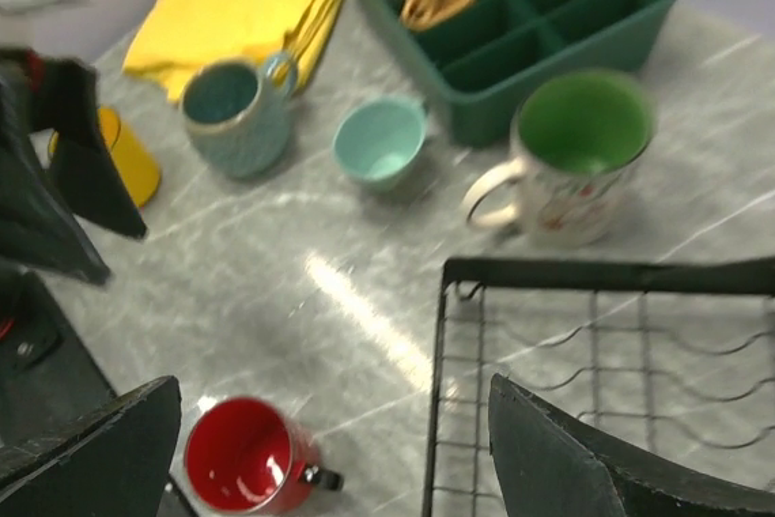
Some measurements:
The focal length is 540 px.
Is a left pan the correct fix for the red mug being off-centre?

yes

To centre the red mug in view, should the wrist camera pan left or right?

left

